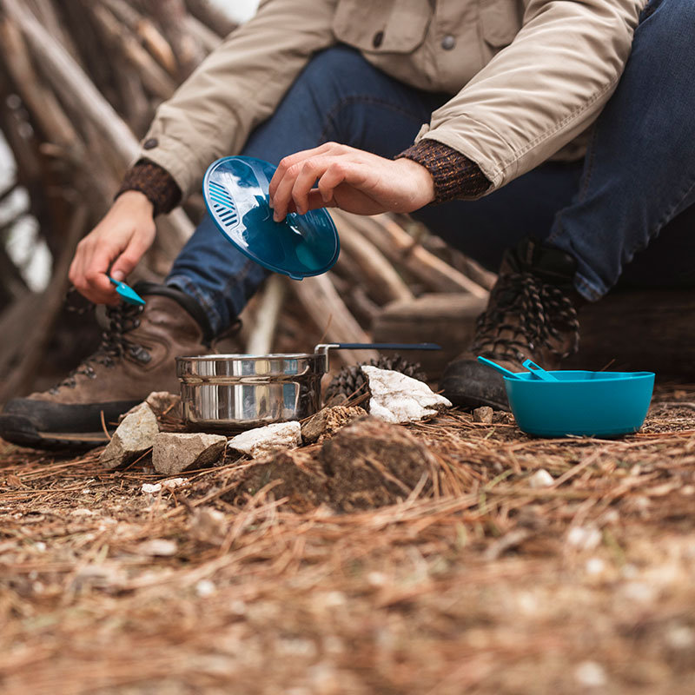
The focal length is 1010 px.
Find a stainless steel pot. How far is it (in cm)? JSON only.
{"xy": [260, 385], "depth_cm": 104.5}
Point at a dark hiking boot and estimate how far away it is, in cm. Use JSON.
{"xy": [518, 324], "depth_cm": 112.2}
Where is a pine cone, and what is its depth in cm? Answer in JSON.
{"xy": [360, 381], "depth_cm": 112.5}
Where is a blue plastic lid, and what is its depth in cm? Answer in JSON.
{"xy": [258, 224], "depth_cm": 107.5}
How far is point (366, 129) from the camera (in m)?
1.283
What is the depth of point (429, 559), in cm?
73.7
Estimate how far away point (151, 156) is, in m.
1.217
